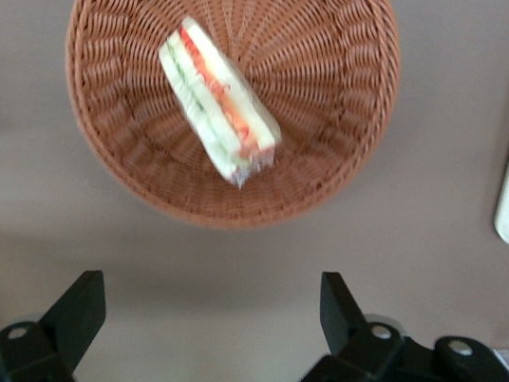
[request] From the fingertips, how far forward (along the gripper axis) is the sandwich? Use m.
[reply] 0.143
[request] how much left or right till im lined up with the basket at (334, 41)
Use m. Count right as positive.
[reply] +0.102
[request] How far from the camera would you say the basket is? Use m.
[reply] 0.355
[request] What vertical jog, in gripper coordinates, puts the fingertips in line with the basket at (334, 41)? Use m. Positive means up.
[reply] +0.132
